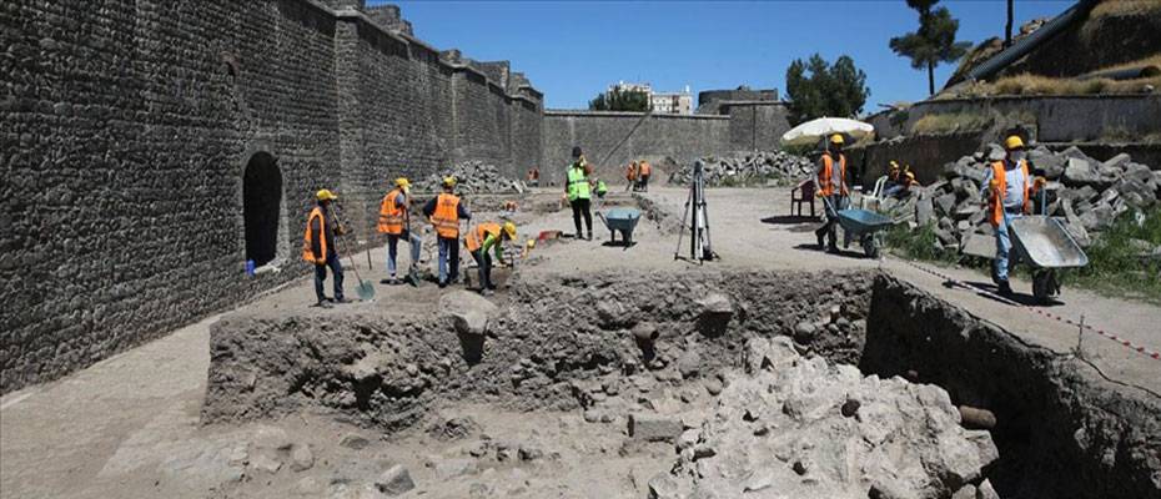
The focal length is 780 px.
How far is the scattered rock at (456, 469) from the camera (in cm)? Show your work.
Opposite edges: (435, 470), (476, 464)
Actual size ≈ 37.6 cm
Apparent size = √((476 − 435)² + (470 − 464)²) = 41 px
Depth = focal length × actual size / apparent size = 780 × 37.6 / 41 = 715.3 cm
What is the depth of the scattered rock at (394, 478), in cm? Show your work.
Opposite edges: (376, 487), (409, 471)
Actual size ≈ 31.4 cm
Apparent size = √((409 − 376)² + (487 − 471)²) = 37 px
Depth = focal length × actual size / apparent size = 780 × 31.4 / 37 = 661.9 cm
